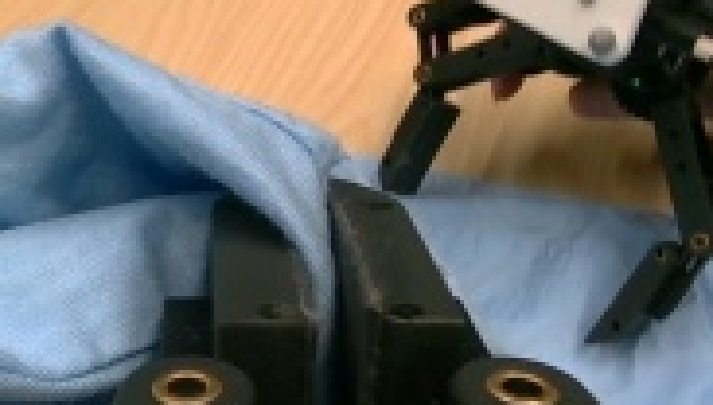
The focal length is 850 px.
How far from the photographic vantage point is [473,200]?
34.8cm

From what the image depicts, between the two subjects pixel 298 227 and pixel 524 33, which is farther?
pixel 524 33

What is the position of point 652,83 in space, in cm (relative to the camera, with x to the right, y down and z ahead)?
(9.0, -3.7, 27.8)

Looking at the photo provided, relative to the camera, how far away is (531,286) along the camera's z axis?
31.7cm

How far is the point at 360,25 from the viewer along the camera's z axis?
0.448 m

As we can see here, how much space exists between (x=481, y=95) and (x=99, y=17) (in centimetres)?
21.3

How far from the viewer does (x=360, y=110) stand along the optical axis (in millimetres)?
397

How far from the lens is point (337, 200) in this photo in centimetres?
10.8

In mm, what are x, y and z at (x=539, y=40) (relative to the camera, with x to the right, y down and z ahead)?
(61, -55, 300)

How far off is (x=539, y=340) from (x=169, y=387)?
0.240 meters

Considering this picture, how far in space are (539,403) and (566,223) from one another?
275 millimetres

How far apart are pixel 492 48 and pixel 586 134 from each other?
0.096 metres

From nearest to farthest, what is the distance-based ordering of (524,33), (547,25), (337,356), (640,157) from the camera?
(337,356) → (547,25) → (524,33) → (640,157)

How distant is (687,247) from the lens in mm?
275

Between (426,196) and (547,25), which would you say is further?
(426,196)

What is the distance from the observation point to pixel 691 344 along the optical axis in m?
0.297

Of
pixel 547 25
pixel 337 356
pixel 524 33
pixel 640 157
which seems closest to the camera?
pixel 337 356

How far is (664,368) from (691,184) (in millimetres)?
61

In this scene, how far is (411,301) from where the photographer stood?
3.25 inches

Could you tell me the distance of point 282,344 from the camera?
0.261 ft

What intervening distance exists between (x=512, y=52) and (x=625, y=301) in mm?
92

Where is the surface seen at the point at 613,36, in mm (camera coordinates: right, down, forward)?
(65, -43, 230)

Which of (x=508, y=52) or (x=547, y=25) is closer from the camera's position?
(x=547, y=25)
